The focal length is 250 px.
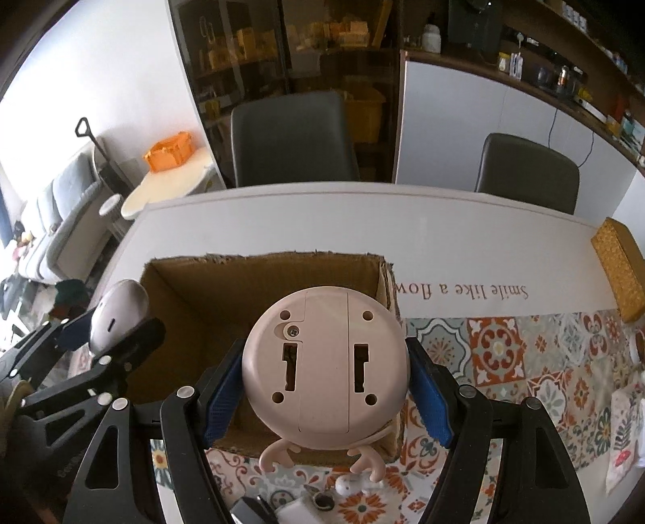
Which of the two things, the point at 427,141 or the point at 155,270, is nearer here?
the point at 155,270

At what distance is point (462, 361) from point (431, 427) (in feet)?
0.834

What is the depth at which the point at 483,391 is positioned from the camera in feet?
0.809

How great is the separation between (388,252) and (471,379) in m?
0.226

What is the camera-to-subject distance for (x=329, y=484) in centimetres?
20.7

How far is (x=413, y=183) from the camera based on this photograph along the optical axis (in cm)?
92.9

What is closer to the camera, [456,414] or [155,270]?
[456,414]

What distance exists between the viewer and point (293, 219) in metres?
0.437

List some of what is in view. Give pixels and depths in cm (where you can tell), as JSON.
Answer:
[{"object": "wicker box", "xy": [621, 270]}, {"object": "white table", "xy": [444, 226], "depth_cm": 40.4}, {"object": "patterned runner", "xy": [504, 355], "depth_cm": 26.8}]

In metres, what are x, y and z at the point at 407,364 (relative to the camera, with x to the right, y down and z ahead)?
(0.030, 0.032, 0.084)

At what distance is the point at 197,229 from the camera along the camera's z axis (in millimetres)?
449

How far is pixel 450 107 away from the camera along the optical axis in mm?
627

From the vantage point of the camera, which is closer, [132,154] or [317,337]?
[317,337]

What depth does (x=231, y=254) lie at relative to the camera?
1.322ft

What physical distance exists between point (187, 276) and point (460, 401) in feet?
0.763

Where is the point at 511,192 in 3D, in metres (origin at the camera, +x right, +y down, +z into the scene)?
(0.437, -0.202, 0.440)

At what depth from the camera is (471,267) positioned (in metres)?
0.351

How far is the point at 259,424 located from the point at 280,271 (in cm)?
18.4
